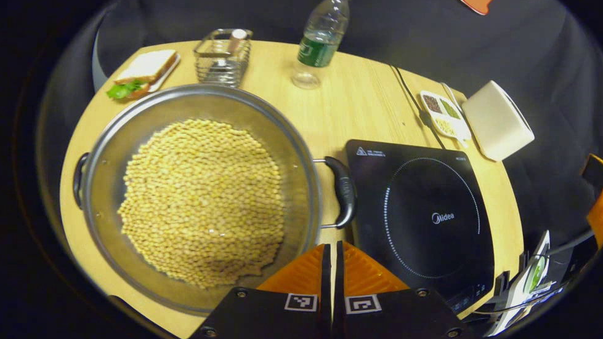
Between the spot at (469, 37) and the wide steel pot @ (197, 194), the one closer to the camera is the wide steel pot @ (197, 194).
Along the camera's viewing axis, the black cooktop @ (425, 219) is 195 mm out.
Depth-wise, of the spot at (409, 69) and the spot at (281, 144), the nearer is the spot at (281, 144).
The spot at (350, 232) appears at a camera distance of 218 mm.
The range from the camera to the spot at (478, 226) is 195 mm.
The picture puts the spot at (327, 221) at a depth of 226 mm.
